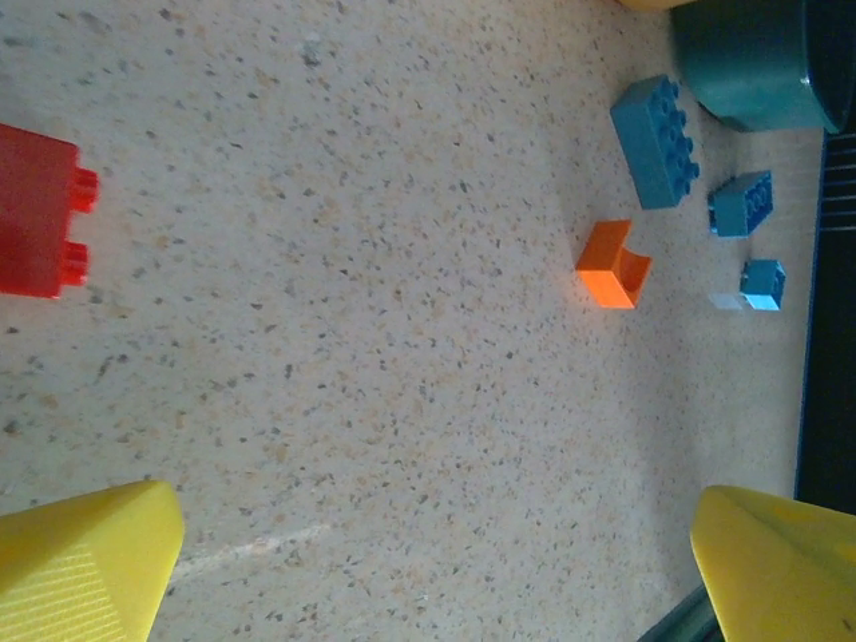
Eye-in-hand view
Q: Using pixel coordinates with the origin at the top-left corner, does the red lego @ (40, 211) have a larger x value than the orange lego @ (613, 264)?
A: no
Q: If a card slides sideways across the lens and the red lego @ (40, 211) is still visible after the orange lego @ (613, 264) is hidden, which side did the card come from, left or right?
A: right
